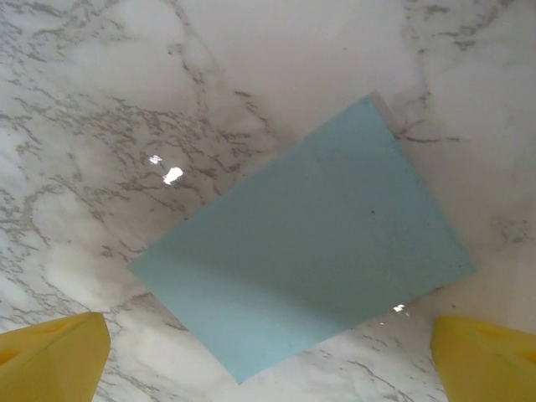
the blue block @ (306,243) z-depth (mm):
86
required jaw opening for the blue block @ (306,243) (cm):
5.2
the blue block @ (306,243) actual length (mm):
80
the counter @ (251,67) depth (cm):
7.8
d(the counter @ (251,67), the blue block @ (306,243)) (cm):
4.6
